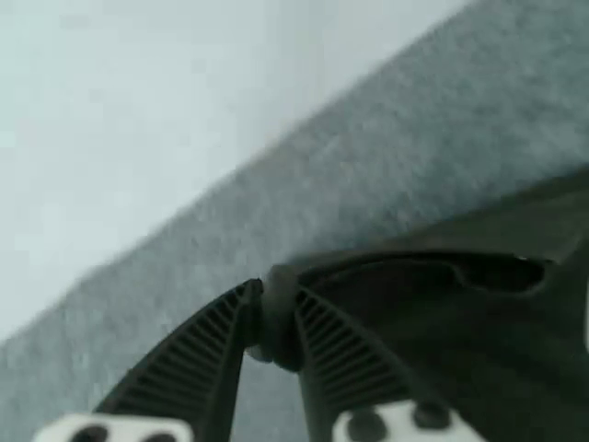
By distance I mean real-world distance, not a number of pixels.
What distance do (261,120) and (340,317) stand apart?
0.695 feet

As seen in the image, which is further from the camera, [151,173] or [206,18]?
[151,173]

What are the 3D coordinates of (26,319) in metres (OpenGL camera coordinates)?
(-0.212, -0.077, -0.330)

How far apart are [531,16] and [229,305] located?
26.5 centimetres

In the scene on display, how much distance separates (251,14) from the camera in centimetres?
23.5

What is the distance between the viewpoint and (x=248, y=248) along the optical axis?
0.269m

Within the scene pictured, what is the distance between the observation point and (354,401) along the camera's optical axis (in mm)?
83

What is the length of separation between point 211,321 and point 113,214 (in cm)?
22.6

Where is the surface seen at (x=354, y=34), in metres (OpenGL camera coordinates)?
(0.041, 0.124, -0.276)

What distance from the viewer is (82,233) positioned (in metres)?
0.305

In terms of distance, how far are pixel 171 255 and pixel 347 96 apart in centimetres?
16.7

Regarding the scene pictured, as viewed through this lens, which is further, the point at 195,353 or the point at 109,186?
the point at 109,186

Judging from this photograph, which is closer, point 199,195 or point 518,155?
point 518,155

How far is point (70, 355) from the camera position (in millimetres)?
292

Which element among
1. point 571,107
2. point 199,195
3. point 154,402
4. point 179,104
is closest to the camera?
point 154,402

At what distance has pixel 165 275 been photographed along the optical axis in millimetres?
287

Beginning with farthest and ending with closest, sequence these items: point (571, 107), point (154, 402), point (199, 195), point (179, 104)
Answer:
point (199, 195), point (179, 104), point (571, 107), point (154, 402)

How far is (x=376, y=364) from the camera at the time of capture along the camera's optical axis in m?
0.092

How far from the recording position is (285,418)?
20.9cm

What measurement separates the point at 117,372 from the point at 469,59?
0.300m

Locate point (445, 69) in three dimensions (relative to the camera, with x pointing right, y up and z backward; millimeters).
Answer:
(98, 98, -267)

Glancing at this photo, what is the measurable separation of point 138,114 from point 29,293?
0.182 m

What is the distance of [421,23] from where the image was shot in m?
0.285
